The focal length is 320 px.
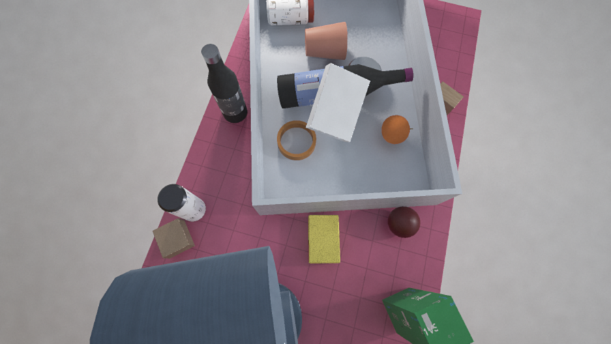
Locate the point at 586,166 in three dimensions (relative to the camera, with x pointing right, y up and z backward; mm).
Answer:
(1399, 29, -1588)

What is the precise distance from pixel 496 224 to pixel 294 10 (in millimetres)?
1328

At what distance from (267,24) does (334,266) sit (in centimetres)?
64.0

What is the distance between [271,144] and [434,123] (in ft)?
1.20

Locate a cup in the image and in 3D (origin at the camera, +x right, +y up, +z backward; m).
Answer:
[327, 41], at (0.052, 0.308, -0.752)

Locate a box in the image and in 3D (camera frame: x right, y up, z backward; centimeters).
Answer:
(427, 317), at (18.1, -21.7, -47.6)

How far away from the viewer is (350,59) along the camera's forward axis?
82.5 centimetres

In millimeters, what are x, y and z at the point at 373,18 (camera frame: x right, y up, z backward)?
(183, 414, -863)

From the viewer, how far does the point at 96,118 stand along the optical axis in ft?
5.28

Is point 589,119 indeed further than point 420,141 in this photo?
Yes

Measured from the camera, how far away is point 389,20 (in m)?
0.86

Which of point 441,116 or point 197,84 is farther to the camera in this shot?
point 197,84

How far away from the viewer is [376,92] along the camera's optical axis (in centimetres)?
80.0

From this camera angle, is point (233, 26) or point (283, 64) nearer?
point (283, 64)

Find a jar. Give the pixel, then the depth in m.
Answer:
(290, 11), 0.797 m

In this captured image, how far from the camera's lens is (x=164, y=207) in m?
0.58

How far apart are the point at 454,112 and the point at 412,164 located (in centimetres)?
18.3

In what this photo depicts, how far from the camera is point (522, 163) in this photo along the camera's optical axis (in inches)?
62.44

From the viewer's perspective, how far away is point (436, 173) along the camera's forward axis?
0.69 m

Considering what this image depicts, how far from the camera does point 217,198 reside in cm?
71.9
